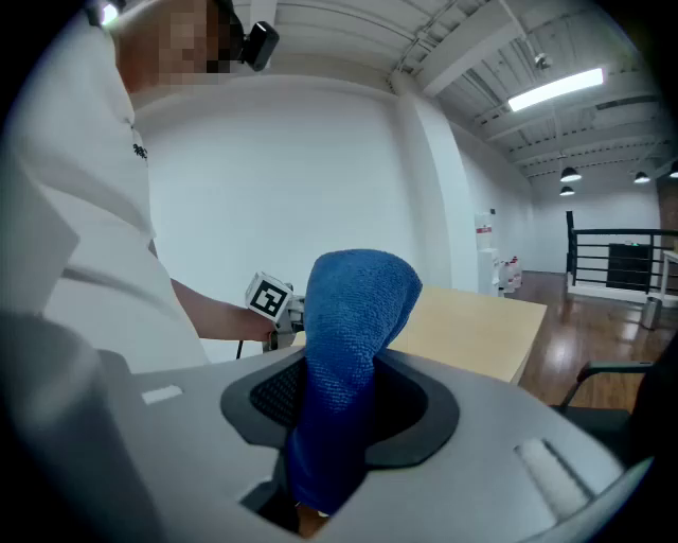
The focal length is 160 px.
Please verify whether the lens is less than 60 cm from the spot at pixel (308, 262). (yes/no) no
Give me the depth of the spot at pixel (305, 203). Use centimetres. The camera is 101.3 cm from the spot at pixel (305, 203).
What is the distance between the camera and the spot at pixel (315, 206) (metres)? I'd estimate 1.037 m.
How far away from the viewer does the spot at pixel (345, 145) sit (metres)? Estimated at 1.082 m.
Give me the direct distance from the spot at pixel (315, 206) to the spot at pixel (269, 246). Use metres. roughly 0.405 m
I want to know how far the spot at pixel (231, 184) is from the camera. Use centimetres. Around 83.2 cm.
